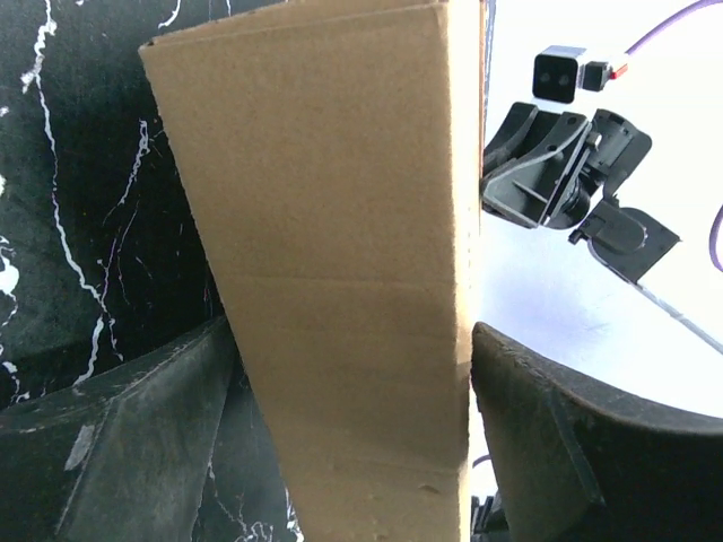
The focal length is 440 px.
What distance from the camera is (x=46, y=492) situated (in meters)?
0.062

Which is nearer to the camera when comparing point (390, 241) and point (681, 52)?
point (390, 241)

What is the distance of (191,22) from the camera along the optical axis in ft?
0.491

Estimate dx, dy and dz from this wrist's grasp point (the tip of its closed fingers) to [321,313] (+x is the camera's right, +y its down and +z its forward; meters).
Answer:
(-0.006, -0.009, -0.041)

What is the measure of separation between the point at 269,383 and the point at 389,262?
5.7 centimetres

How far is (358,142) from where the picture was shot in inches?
3.29

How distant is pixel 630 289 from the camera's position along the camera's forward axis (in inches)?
26.49

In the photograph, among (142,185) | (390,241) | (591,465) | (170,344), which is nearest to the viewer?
(591,465)

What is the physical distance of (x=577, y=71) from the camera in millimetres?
375

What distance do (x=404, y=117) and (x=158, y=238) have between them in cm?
10.1

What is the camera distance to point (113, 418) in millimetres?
77

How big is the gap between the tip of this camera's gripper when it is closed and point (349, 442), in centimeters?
3.6

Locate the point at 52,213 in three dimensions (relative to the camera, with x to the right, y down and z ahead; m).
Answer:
(-0.079, -0.016, 0.115)

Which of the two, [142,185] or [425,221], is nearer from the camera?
[425,221]

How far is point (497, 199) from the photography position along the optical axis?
1.173 ft

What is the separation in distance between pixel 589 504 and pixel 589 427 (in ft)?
0.042

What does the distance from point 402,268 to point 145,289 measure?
9.2 centimetres

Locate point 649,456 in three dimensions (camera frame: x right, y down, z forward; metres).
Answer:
(0.039, 0.024, 0.058)

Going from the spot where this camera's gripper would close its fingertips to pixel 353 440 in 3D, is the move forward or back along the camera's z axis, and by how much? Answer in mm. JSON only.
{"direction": "back", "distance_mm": 21}

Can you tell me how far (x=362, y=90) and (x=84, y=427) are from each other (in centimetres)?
7.2

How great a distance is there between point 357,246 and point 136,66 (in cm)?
9.5

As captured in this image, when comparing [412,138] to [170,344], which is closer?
[412,138]

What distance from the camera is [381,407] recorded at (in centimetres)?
11.8

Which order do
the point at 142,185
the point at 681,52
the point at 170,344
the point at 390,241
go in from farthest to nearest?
1. the point at 681,52
2. the point at 142,185
3. the point at 170,344
4. the point at 390,241

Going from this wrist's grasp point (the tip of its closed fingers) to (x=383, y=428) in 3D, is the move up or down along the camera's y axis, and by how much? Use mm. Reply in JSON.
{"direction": "down", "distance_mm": 24}

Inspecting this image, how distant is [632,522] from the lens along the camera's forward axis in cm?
6.4

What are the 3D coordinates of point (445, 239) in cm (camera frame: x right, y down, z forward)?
(1.8, -0.7, 8.9)
